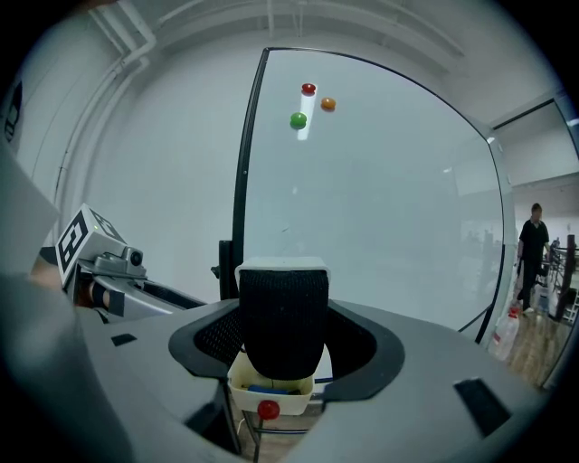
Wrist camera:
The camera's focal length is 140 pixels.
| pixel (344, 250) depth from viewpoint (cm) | 21 |
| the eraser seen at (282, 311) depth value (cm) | 8 |
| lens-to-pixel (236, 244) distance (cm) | 21 |
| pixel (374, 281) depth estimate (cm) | 21 |
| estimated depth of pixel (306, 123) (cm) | 21 |
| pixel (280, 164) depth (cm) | 21 |
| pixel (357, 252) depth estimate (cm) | 21 |
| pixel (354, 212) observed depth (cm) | 21 |
